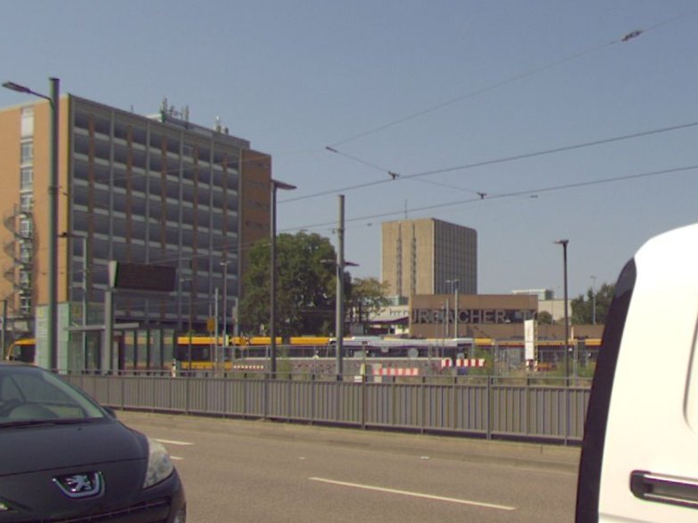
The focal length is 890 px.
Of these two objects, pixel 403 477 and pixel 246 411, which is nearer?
pixel 403 477

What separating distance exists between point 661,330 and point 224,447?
1371 centimetres

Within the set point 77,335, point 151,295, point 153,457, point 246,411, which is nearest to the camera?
point 153,457

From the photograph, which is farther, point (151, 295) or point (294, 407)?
point (151, 295)

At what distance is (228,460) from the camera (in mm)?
12922

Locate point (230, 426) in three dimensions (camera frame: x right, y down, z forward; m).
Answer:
(-2.33, 3.22, 17.98)

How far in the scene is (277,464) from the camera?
41.6 feet

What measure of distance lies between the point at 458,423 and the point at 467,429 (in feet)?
0.62

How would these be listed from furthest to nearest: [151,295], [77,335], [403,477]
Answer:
[77,335], [151,295], [403,477]

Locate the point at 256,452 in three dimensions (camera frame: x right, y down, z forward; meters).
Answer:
(-1.50, 3.05, 14.66)

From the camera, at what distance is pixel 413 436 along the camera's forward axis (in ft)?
47.3

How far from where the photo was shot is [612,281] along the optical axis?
83.6 inches

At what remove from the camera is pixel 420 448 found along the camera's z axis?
45.1 ft

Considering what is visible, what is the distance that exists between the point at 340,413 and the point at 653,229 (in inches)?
542

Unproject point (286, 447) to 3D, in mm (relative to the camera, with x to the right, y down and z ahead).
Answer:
(-1063, 3162, 15545)

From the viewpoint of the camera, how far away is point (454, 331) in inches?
2965

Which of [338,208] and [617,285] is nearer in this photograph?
[617,285]

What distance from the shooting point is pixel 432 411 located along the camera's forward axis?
555 inches

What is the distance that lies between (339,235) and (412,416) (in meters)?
18.4

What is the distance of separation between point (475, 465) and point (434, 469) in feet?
2.82

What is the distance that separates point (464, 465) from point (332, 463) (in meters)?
1.91

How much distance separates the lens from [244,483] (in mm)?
10279

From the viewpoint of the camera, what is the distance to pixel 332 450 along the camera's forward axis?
14803 mm
